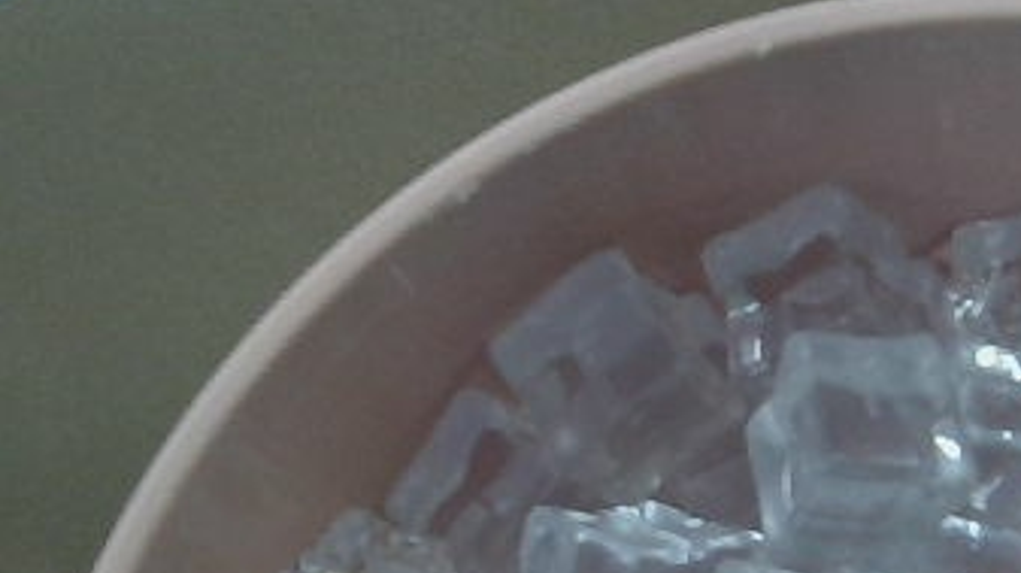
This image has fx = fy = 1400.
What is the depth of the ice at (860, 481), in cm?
17.5
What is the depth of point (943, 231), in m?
0.188
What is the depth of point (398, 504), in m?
0.188
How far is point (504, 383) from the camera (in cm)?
18.7
